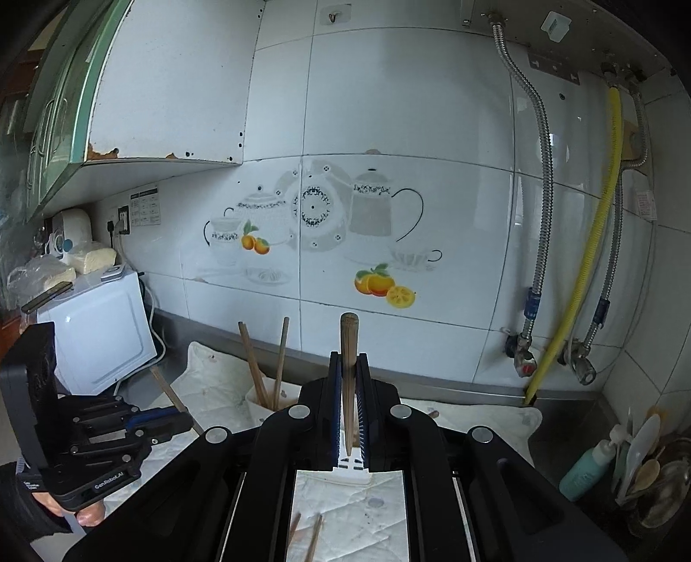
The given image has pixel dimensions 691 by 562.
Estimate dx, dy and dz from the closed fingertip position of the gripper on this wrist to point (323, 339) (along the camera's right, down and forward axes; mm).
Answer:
(-41, 48, 360)

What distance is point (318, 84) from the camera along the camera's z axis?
1.105 feet

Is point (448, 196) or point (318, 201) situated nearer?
point (448, 196)

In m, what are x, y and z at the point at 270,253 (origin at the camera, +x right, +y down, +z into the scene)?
(-0.134, -0.073, 0.463)

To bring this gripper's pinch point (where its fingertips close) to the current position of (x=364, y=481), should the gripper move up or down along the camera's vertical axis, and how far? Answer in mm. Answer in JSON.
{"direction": "down", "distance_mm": 254}

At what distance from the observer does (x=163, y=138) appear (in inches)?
9.82

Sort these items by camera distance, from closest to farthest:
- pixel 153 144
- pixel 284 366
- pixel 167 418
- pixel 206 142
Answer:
pixel 167 418, pixel 153 144, pixel 206 142, pixel 284 366

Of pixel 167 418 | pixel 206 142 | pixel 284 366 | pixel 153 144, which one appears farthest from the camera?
pixel 284 366

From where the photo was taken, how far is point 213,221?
0.482 metres

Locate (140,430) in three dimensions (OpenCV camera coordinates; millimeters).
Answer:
(-154, 102, 135)

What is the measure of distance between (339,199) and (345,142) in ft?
0.308

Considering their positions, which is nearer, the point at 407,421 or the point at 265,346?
the point at 407,421

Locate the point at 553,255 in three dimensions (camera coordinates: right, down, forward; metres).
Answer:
(0.322, -0.060, 0.314)

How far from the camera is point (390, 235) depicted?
39.1 centimetres

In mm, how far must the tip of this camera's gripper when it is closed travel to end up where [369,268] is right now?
301

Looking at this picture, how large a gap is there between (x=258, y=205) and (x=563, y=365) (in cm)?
63.0

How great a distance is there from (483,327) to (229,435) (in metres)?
0.417

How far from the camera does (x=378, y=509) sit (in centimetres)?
29.8

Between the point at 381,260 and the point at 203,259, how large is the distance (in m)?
0.385

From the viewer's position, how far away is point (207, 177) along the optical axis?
45.2 cm

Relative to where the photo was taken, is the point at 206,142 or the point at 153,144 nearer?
the point at 153,144

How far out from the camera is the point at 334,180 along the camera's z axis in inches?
15.28

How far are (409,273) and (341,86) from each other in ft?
1.064

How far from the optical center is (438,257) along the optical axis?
37.9 centimetres

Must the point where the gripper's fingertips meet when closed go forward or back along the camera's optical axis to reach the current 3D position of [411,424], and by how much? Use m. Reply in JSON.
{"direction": "back", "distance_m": 0.062}

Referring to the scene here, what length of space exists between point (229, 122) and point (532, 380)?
0.704 m

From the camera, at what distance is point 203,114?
29.9 cm
